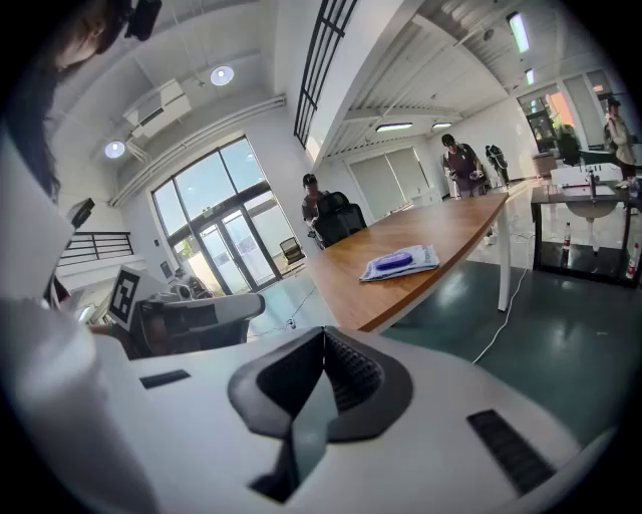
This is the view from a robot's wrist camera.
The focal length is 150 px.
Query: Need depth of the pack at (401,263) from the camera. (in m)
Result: 0.39
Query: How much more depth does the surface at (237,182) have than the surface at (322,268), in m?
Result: 3.06
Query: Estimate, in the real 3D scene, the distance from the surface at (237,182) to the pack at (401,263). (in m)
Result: 4.84
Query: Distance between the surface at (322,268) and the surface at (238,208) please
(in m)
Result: 4.25
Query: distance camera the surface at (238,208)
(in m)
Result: 3.99
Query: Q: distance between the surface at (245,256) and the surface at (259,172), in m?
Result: 2.52
